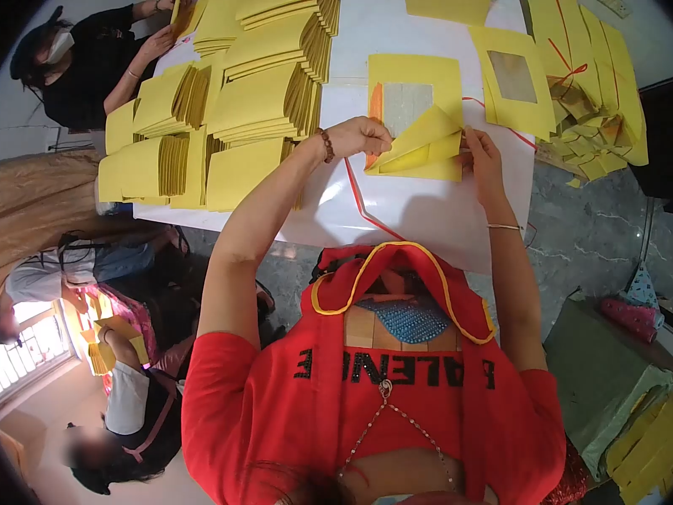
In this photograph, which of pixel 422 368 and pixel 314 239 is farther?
pixel 314 239

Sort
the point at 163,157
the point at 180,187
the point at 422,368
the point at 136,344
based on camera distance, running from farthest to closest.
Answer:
the point at 136,344
the point at 180,187
the point at 163,157
the point at 422,368

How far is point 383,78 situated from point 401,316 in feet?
1.244

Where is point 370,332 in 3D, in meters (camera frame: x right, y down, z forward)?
(0.028, 0.067, 0.211)

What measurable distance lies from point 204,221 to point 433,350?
524 millimetres

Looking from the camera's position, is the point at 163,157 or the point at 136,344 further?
the point at 136,344

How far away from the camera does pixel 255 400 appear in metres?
0.174

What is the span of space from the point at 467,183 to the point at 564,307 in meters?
1.488

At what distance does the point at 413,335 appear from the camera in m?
0.207

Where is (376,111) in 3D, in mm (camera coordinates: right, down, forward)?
(63, -234, 380)

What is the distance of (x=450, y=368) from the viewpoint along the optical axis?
181 millimetres

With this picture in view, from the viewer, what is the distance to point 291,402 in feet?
0.554

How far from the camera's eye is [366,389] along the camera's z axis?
174 mm

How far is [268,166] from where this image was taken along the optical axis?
1.276ft

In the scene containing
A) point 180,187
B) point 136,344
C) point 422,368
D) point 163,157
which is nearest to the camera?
point 422,368

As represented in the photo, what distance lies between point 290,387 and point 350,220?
0.311 meters

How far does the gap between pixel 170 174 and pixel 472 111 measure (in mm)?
562

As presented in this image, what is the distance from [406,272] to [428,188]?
18.0cm

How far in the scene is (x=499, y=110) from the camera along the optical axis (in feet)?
1.094

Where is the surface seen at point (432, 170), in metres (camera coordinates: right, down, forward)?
(0.151, -0.133, 0.379)

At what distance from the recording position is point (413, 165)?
0.385 meters

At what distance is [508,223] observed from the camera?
30.9cm
